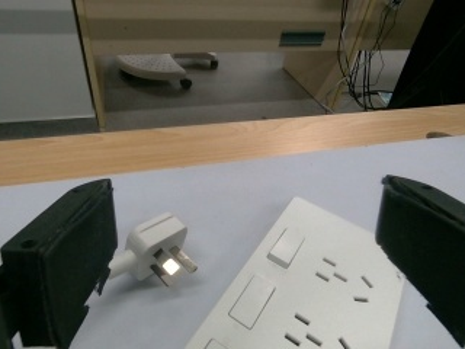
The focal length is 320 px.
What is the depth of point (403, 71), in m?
1.352
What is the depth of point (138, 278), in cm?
19.2
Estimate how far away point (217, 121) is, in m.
1.549
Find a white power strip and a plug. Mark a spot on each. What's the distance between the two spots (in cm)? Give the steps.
White power strip: at (310, 297), depth ≈ 17.5 cm
Plug: at (153, 255), depth ≈ 18.6 cm
Difference in the image plane ≈ 9.2 cm
Depth difference = 18.6 − 17.5 = 1.1 cm
Distance = √(difference in the image plane² + depth difference²) = √(9.2² + 1.1²) = 9.3 cm
